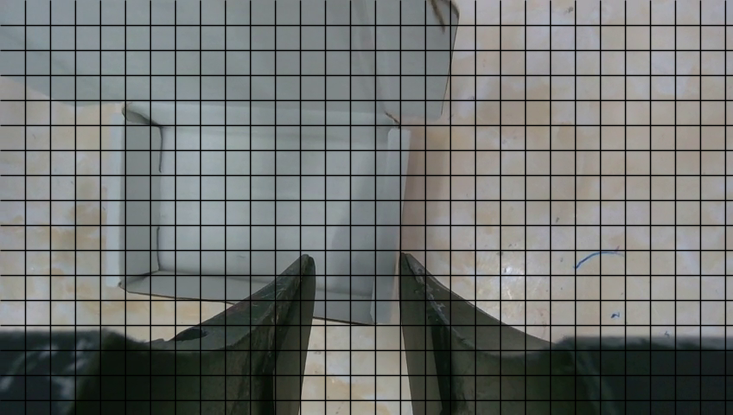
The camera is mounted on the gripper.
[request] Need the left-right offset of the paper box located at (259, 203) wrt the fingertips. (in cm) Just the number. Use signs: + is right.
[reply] -4.9
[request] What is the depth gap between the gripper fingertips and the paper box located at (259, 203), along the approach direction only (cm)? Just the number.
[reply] 4.1
